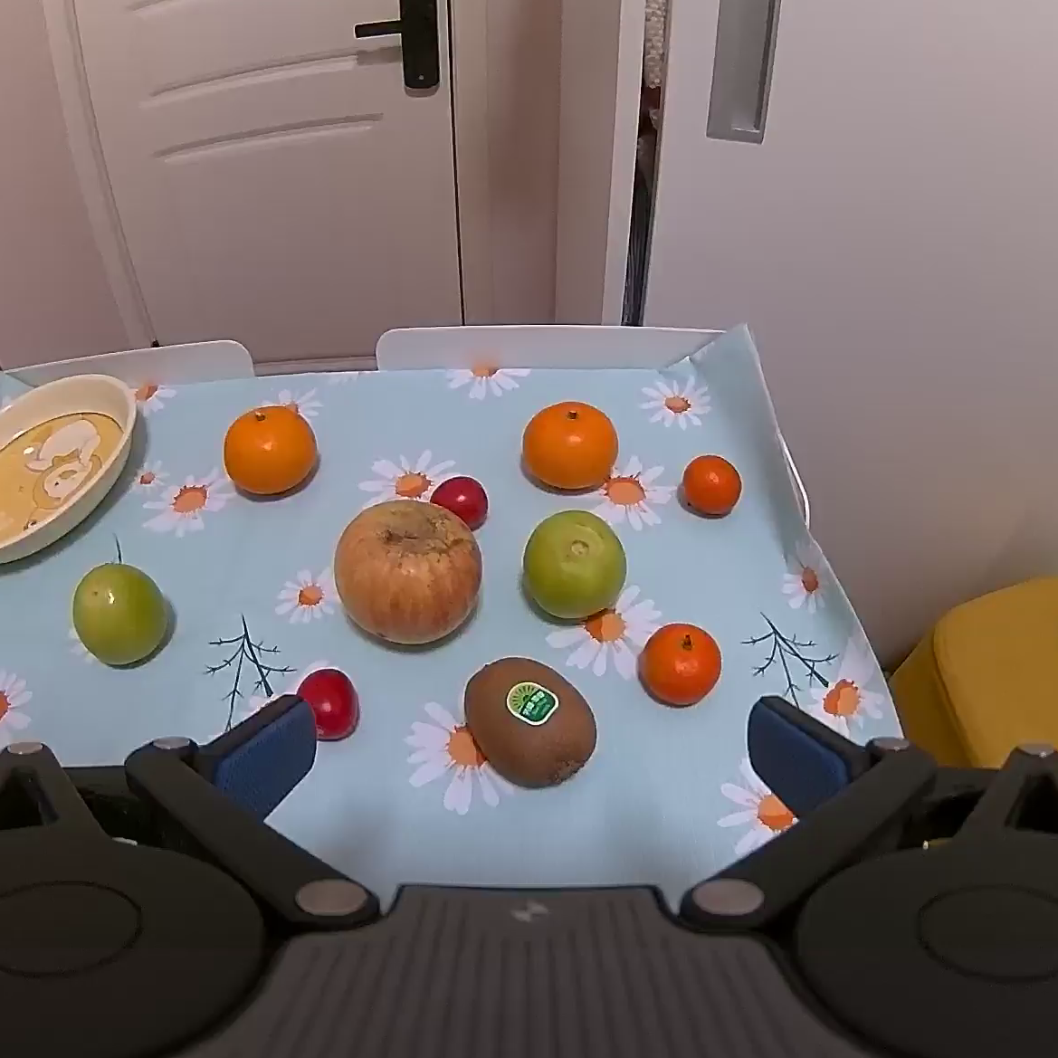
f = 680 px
which way does the cream bowl at [67, 469] need to move to get to the red cherry tomato at [324, 690]? left or right? right
Which side of the image would the red cherry tomato at [324, 690] move toward on its way to the kiwi, the left or the right? right
Toward the red cherry tomato at [324, 690] in the image: is the cream bowl at [67, 469] moved up or down? down
Is the 2.3 centimetres opening of the gripper wide enough for the kiwi? no
